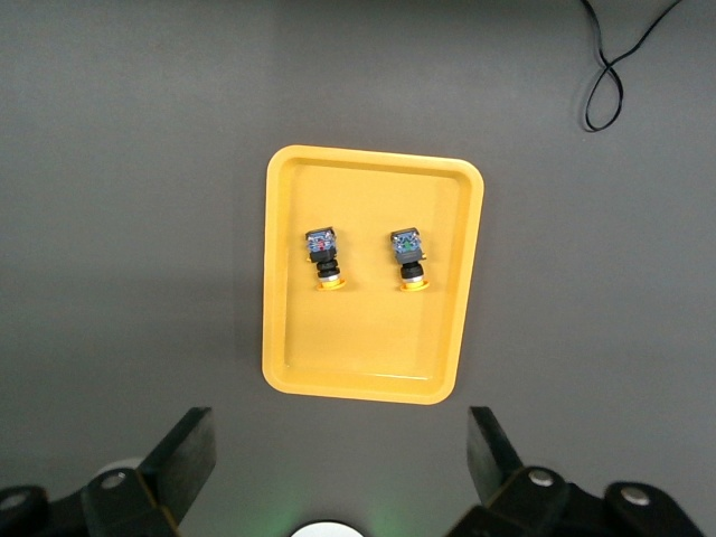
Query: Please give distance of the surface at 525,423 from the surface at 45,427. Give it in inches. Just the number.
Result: 28.7
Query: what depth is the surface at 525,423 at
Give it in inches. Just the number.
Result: 25.0
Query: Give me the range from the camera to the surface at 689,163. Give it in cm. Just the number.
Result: 53.7
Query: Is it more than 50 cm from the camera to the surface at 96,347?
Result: Yes
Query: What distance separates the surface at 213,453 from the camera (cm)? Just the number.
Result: 15.4
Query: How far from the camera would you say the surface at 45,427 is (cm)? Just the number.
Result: 65.9
